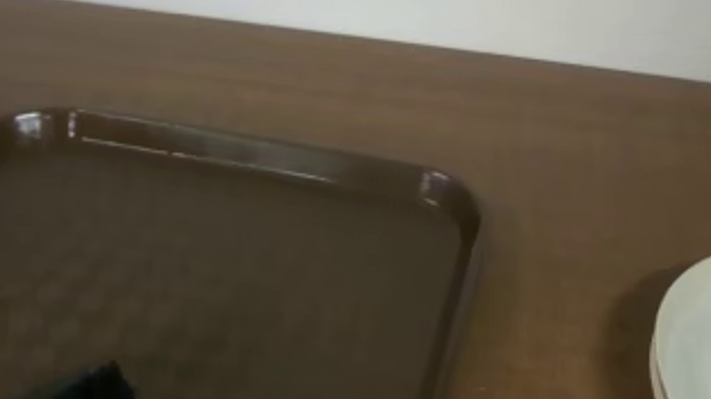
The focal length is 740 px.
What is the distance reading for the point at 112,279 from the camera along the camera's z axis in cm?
38.1

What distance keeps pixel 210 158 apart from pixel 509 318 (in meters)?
0.213

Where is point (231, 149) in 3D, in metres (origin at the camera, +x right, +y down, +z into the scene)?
(-0.073, -0.031, 0.465)

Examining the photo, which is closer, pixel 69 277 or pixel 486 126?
pixel 69 277

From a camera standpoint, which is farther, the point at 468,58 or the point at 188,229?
the point at 468,58

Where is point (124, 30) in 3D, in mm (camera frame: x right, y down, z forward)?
(-185, -139, 632)

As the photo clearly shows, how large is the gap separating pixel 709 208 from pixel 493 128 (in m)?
0.155

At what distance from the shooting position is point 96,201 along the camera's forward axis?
43.3 cm

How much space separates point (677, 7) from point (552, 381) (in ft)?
1.235

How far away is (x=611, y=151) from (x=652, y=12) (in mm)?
159

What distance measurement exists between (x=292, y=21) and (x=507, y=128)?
0.775 feet

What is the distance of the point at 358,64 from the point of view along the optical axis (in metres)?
0.591

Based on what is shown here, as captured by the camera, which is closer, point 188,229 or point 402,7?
point 188,229

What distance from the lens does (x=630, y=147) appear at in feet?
1.617

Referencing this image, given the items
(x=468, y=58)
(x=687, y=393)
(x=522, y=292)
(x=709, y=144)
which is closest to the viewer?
(x=687, y=393)

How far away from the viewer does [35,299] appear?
14.55 inches

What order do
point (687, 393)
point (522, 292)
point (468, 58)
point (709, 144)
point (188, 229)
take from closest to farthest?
1. point (687, 393)
2. point (522, 292)
3. point (188, 229)
4. point (709, 144)
5. point (468, 58)

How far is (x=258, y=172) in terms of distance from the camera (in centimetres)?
45.8

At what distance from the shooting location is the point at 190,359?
337mm

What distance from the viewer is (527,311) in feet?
1.182

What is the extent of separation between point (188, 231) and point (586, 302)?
0.690 ft

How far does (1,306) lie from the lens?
1.199 feet

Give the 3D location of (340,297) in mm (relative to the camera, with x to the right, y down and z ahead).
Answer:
(-5, 46, 368)
